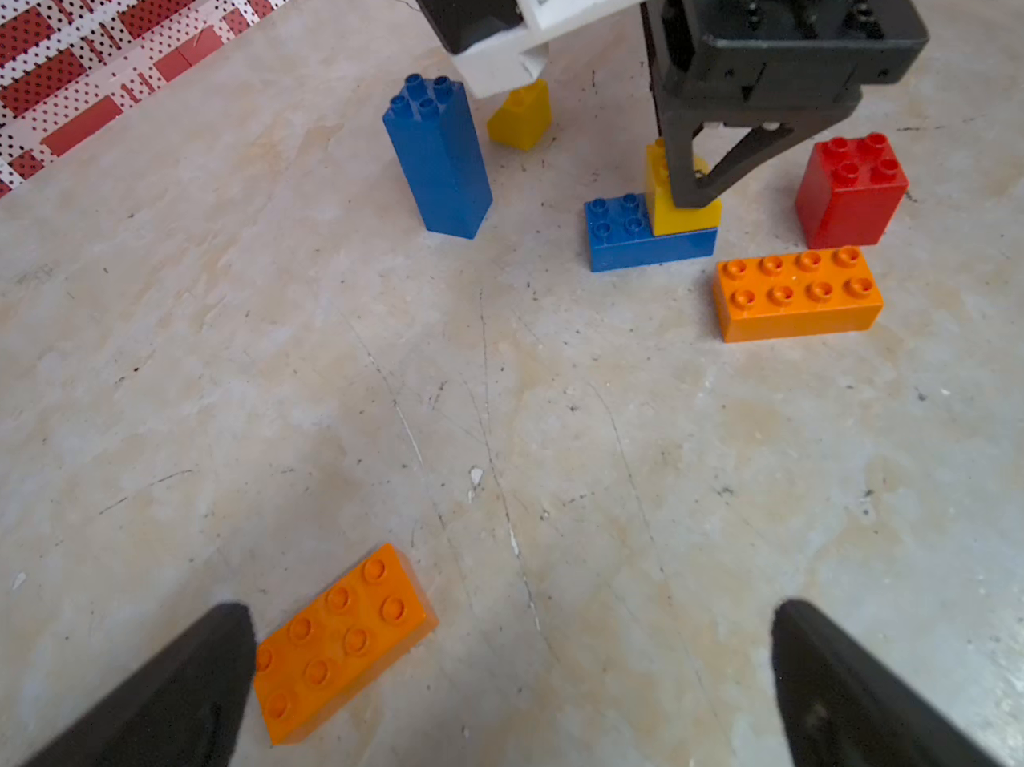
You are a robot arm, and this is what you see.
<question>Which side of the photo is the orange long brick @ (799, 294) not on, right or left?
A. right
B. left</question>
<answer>B. left</answer>
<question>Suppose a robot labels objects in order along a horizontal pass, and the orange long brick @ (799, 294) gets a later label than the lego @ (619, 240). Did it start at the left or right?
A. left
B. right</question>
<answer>A. left</answer>
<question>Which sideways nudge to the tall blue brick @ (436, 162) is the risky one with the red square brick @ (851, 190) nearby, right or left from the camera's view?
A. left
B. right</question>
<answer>B. right</answer>
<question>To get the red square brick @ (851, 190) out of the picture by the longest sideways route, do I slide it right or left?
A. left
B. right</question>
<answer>A. left</answer>
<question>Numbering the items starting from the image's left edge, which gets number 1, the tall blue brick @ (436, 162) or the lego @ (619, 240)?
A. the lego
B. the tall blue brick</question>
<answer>B. the tall blue brick</answer>
